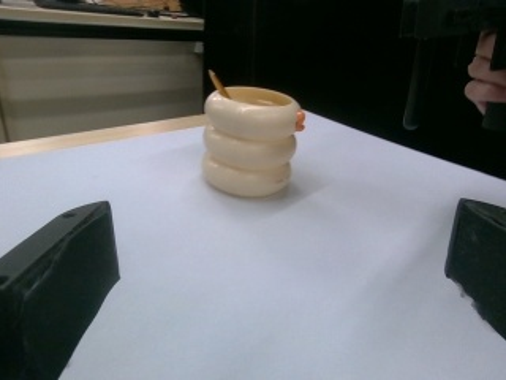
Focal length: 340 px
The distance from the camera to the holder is 34 centimeters.
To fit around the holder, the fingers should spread 9 centimeters.
